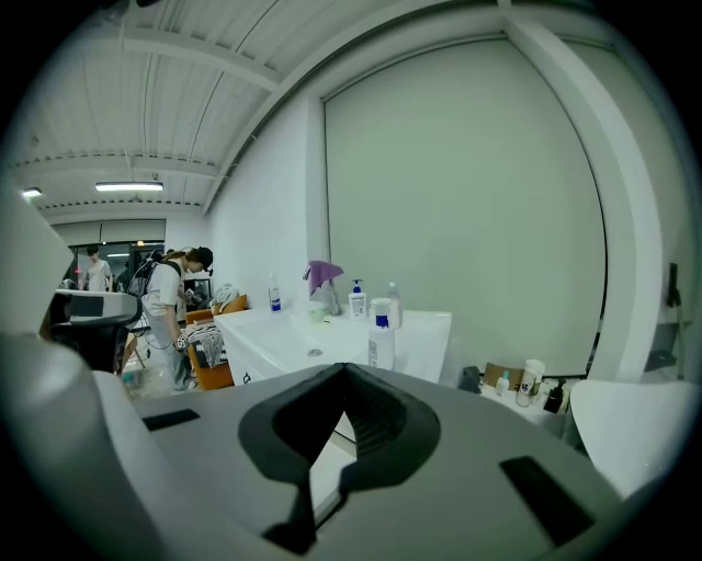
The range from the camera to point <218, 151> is 64 inches.
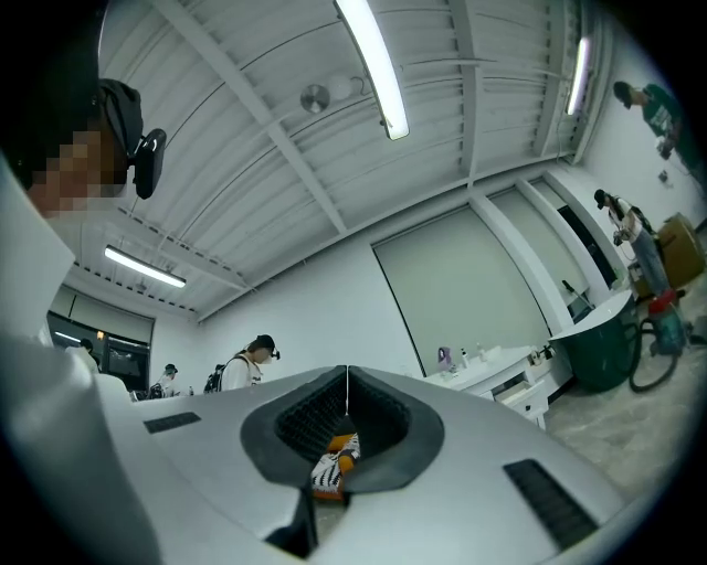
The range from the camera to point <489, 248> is 64 inches.
